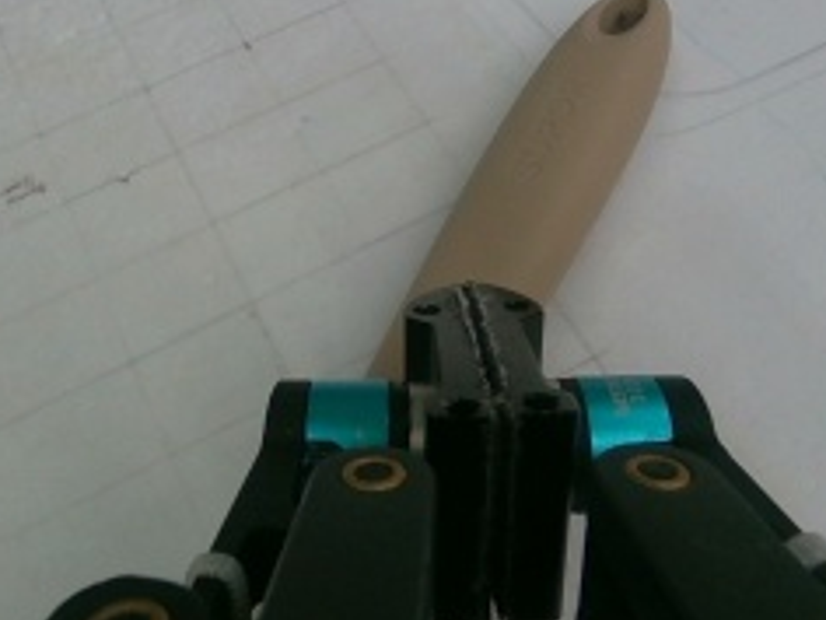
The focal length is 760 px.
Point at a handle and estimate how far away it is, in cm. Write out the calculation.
Location: (544, 176)
Opposite edges: (503, 126), (609, 187)
Apparent size = √((609 - 503)² + (187 - 126)²) = 122 px
Real size ≈ 2.2 cm
Distance from the camera = focal length × real size / apparent size = 760 × 2.2 / 122 = 13.7 cm
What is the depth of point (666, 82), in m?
0.154
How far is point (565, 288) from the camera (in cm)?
13.6
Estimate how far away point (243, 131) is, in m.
0.155
